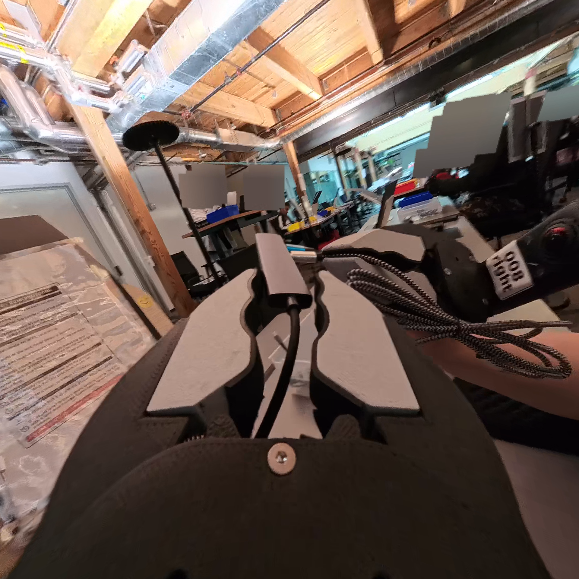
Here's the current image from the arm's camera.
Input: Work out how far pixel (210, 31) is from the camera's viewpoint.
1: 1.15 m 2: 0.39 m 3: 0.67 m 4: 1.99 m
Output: 4
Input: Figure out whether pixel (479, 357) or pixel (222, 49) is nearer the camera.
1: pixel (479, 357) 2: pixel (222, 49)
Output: 1
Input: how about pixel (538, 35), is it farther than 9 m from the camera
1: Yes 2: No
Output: 2
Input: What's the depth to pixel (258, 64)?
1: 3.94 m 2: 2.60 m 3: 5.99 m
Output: 1
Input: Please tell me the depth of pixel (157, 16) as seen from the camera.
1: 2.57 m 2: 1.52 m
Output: 1
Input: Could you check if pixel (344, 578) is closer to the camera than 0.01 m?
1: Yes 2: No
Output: 2
